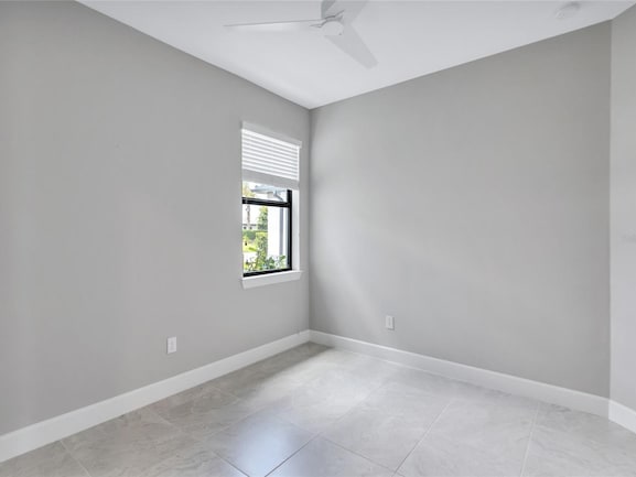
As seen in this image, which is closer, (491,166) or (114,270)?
(114,270)

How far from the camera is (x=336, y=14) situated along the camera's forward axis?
1.81 m

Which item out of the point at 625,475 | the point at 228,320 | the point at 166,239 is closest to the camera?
the point at 625,475

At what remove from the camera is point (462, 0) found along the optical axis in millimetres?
2073

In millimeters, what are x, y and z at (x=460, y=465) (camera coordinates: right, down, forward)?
(750, 1201, 1799)

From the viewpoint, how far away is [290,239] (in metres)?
3.78

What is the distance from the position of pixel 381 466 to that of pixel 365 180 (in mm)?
2433

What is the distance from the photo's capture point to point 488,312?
275 cm

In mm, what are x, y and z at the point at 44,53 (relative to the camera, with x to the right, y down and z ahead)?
(-1576, -1067, 1893)

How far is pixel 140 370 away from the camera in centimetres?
235

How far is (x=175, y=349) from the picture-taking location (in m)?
2.56

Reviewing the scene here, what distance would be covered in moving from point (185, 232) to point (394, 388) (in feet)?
6.77

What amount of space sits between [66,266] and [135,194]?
622mm

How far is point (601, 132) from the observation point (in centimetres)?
232

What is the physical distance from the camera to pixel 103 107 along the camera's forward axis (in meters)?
2.15

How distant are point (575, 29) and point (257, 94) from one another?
2503 mm

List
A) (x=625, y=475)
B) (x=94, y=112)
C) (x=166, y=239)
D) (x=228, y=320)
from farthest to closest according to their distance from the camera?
(x=228, y=320), (x=166, y=239), (x=94, y=112), (x=625, y=475)

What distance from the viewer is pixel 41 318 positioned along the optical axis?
1.89 meters

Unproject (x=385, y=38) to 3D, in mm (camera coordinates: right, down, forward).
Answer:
(483, -1446, 2439)

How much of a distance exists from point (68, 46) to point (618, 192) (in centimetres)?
357

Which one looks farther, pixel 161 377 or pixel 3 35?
pixel 161 377

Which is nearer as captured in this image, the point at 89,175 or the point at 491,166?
the point at 89,175

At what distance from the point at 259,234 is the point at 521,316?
239 centimetres
